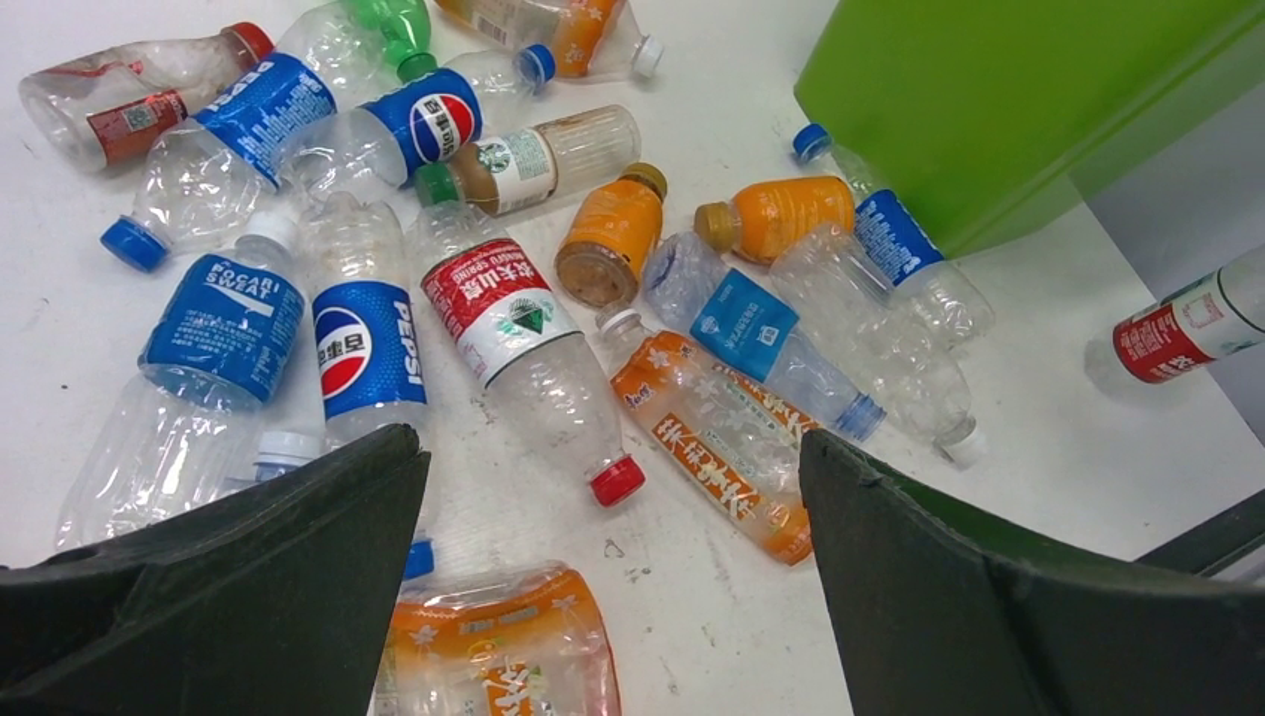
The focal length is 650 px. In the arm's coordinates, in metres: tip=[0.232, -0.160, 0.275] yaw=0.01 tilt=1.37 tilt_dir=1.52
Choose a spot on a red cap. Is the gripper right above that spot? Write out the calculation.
Red cap: pixel (621, 478)
Spot straight below the gripper: (511, 577)
Error right in the picture: about 0.061 m
Error up in the picture: about 0.064 m
Picture right, in the arm's axes = (cos(yaw), sin(yaw)) = (cos(0.01), sin(0.01)) = (1.000, 0.010)
Picture up, in the arm's axes = (-sin(yaw), cos(yaw)) = (-0.010, 1.000)
Move = error right * picture right + error up * picture up = 0.061 * (1.000, 0.010) + 0.064 * (-0.010, 1.000) = (0.060, 0.065) m
Goal = tip + move = (0.232, -0.160) + (0.060, 0.065) = (0.292, -0.095) m
Distance to move = sqrt(0.060^2 + 0.065^2) = 0.088 m
Lined up (within 0.02 m)? 0.088 >= 0.02, so no
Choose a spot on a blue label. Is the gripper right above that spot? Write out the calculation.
Blue label: pixel (366, 336)
Spot straight below the gripper: (511, 577)
Error right in the picture: about -0.094 m
Error up in the picture: about 0.127 m
Picture right, in the arm's axes = (cos(yaw), sin(yaw)) = (cos(0.01), sin(0.01)) = (1.000, 0.010)
Picture up, in the arm's axes = (-sin(yaw), cos(yaw)) = (-0.010, 1.000)
Move = error right * picture right + error up * picture up = -0.094 * (1.000, 0.010) + 0.127 * (-0.010, 1.000) = (-0.095, 0.126) m
Goal = tip + move = (0.232, -0.160) + (-0.095, 0.126) = (0.137, -0.034) m
Distance to move = sqrt((-0.095)^2 + 0.126^2) = 0.158 m
Lined up (within 0.02 m)? 0.158 >= 0.02, so no
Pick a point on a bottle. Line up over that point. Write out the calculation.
Bottle: pixel (117, 96)
Spot straight below the gripper: (511, 577)
Error right in the picture: about -0.265 m
Error up in the picture: about 0.269 m
Picture right, in the arm's axes = (cos(yaw), sin(yaw)) = (cos(0.01), sin(0.01)) = (1.000, 0.010)
Picture up, in the arm's axes = (-sin(yaw), cos(yaw)) = (-0.010, 1.000)
Move = error right * picture right + error up * picture up = -0.265 * (1.000, 0.010) + 0.269 * (-0.010, 1.000) = (-0.268, 0.266) m
Goal = tip + move = (0.232, -0.160) + (-0.268, 0.266) = (-0.036, 0.106) m
Distance to move = sqrt((-0.268)^2 + 0.266^2) = 0.378 m
Lined up before the move (within 0.02 m)? 0.378 >= 0.02, so no
